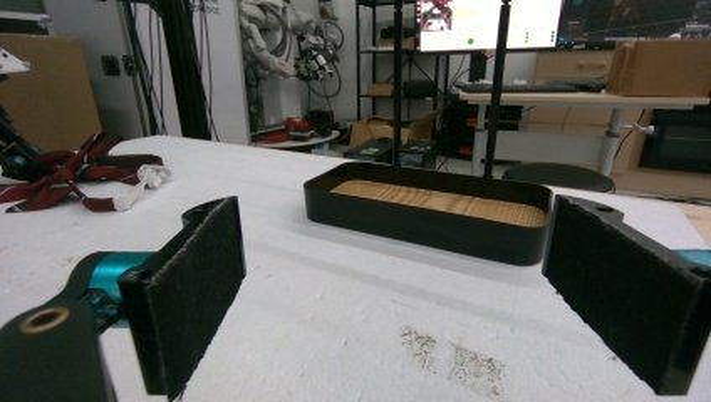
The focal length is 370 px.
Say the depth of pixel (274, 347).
approximately 182 mm
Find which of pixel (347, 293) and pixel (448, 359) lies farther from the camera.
pixel (347, 293)
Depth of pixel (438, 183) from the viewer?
approximately 355 mm
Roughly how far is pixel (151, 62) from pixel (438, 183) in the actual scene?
approximately 1409 mm
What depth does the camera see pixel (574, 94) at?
approximately 1341 mm
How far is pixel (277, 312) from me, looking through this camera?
approximately 208 mm
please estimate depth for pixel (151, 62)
approximately 1362 mm
